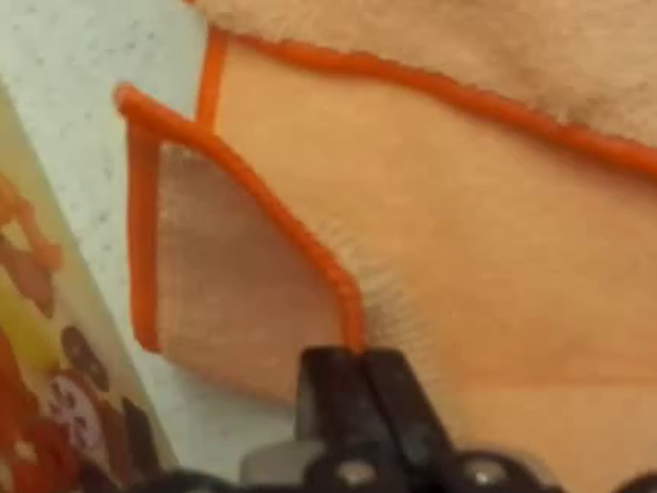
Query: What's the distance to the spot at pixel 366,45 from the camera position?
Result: 21.3 cm
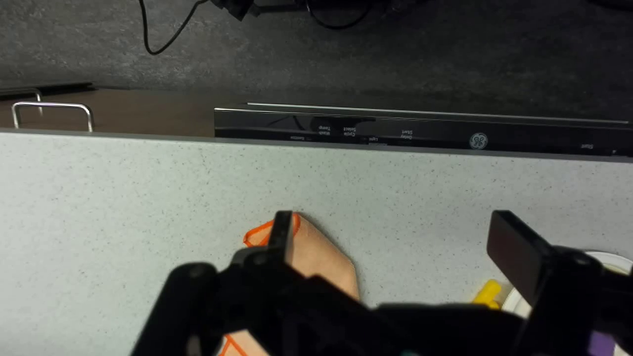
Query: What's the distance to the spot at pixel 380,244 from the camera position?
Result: 40.7 cm
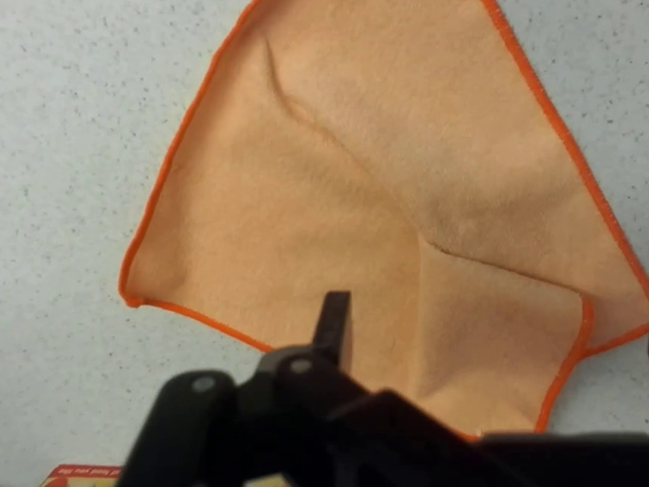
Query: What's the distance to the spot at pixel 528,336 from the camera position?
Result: 30.8 cm
